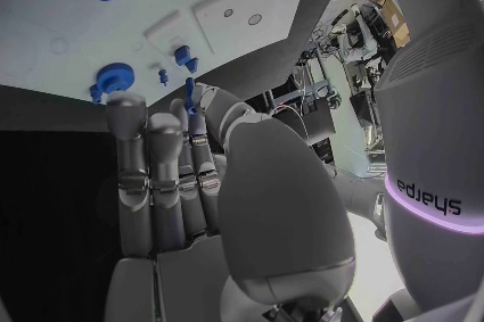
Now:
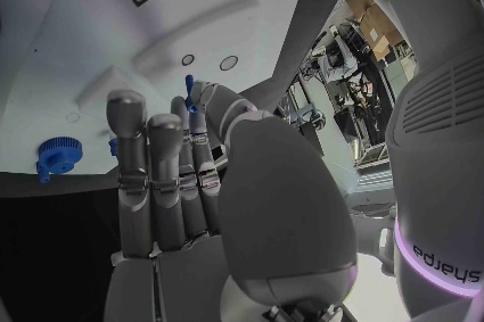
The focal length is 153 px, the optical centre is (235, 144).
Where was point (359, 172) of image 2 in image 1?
[369, 158]
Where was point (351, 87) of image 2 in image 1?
[369, 70]
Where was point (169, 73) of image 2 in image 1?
[214, 21]
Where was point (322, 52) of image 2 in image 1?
[343, 31]
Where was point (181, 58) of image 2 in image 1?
[224, 11]
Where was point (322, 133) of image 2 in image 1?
[336, 113]
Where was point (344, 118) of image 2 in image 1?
[360, 101]
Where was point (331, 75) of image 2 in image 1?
[351, 55]
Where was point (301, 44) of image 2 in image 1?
[311, 14]
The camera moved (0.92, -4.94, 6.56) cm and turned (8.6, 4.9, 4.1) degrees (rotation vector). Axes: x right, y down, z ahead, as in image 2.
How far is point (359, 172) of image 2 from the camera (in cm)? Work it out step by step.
Match in image 1: (369, 158)
Lens distortion: too large to triangulate
Estimated depth ≈ 281.7 cm
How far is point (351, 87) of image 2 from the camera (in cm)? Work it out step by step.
Match in image 1: (369, 70)
Lens distortion: too large to triangulate
Estimated depth ≈ 216.5 cm
